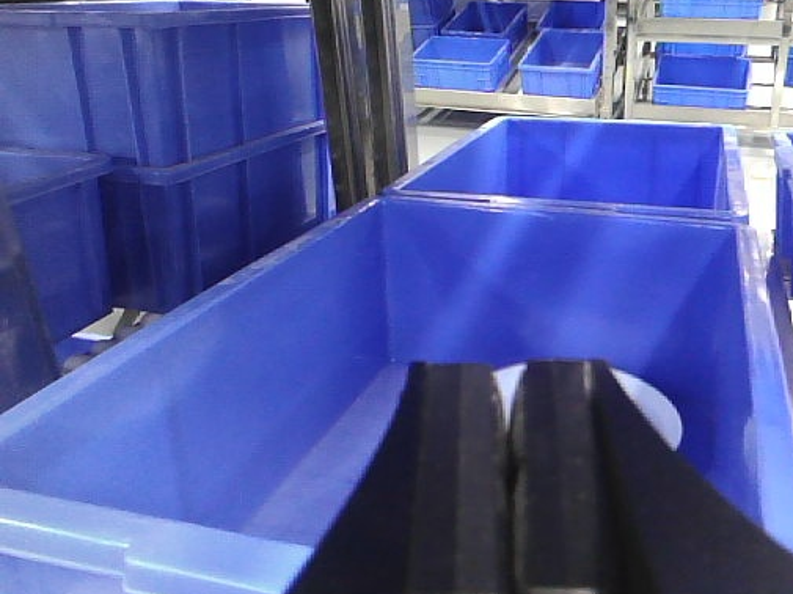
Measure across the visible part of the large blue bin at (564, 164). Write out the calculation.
Real size ≈ 34.7 cm
Endpoints: (432, 158), (741, 174)
Apparent size = √((741 - 432)² + (174 - 158)²) = 309 px
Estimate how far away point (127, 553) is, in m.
0.29
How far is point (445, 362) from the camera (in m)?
0.78
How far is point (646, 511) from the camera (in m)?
0.08
